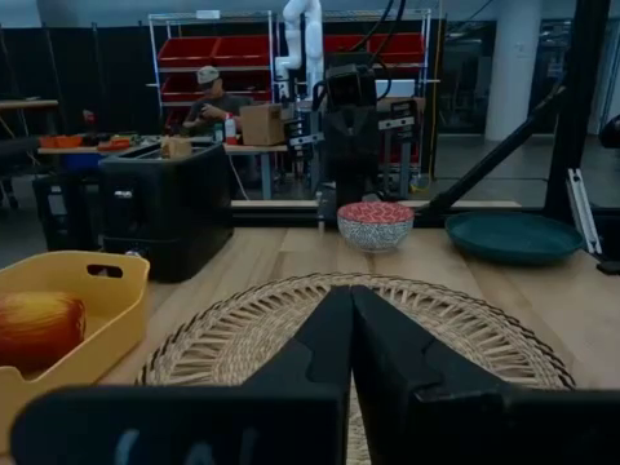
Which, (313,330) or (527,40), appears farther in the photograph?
(527,40)

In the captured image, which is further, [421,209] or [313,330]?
[421,209]

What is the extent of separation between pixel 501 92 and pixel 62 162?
16.655 feet

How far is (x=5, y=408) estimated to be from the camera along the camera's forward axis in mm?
293

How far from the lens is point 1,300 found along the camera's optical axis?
1.221ft

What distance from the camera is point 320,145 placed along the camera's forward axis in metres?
0.591

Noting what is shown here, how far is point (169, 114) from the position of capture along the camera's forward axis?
4365mm

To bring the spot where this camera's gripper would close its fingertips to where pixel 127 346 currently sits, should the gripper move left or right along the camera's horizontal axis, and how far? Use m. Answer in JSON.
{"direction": "left", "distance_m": 0.189}

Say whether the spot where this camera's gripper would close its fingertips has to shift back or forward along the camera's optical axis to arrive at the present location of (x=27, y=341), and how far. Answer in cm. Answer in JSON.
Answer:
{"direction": "forward", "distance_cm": 25.6}

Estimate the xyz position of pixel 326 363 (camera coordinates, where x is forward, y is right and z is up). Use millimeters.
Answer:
(66, 3, -21)

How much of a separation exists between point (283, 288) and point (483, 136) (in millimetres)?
5747

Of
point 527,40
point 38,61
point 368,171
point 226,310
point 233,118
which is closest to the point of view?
point 226,310

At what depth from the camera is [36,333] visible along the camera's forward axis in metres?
0.368

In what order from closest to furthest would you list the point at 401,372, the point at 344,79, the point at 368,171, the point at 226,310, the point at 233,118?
the point at 401,372 → the point at 226,310 → the point at 344,79 → the point at 368,171 → the point at 233,118

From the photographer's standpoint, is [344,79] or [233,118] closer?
[344,79]

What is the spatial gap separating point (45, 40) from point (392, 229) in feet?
16.371

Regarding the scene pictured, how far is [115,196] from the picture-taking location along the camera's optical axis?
53.6 centimetres

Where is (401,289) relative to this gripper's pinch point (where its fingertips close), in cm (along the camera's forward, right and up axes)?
(41.1, 10.2, -5.2)

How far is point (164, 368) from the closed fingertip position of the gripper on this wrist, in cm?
33.0

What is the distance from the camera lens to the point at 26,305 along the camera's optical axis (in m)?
0.373

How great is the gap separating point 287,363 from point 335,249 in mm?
604

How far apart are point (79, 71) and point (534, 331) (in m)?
5.033

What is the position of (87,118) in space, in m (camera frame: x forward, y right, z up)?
(3.271, -1.731, 0.888)

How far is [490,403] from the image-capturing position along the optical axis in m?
0.038

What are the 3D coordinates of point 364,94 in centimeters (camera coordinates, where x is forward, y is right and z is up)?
(58.8, 7.7, 19.3)

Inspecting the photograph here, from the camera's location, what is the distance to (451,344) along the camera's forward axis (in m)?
0.411

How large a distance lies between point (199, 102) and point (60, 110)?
6.142 ft
